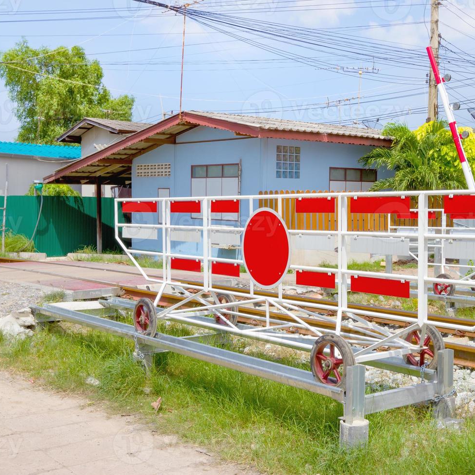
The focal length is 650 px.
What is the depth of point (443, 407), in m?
5.230
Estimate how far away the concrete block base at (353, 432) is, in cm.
444.1
